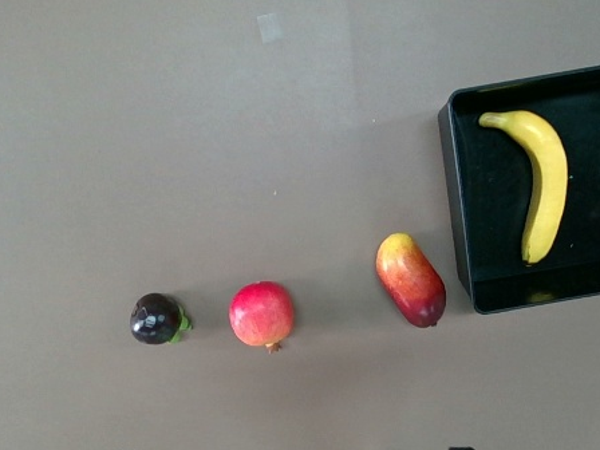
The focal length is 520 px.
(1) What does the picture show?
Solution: A top-down view of a plain grey-brown surface with a small dark eggplant-like item, a round pinkish-red fruit and a red-yellow fruit in a row, beside a black tray holding a banana.
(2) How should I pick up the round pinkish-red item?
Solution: Grip it gently around its widest part so it doesn't roll away.
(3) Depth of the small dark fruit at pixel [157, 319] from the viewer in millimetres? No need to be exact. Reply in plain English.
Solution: That's 621 millimeters.
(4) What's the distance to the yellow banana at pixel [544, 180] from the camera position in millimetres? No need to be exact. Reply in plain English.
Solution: The yellow banana at pixel [544, 180] sits about 596 millimeters away.
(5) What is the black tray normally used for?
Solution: It is used for holding or carrying things.
